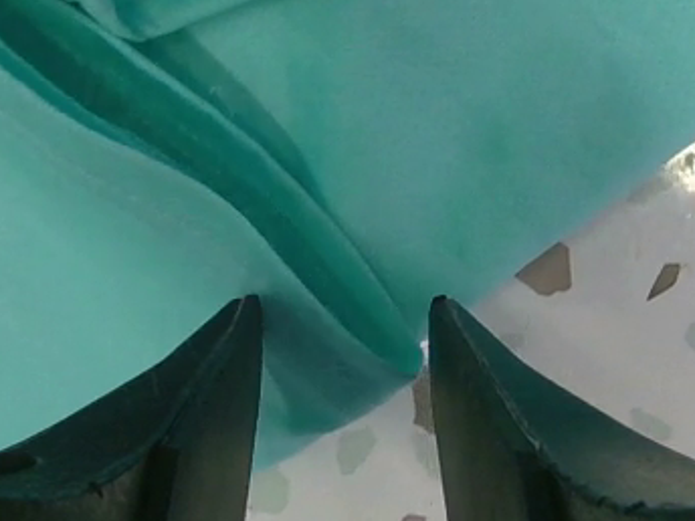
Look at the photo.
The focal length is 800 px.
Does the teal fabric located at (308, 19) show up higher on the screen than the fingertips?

Yes.

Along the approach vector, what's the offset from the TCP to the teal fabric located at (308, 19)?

Roughly 0.039 m ahead of the tips.

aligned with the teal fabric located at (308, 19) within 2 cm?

no

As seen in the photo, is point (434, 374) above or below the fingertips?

Point (434, 374) appears below the fingertips in the photo.

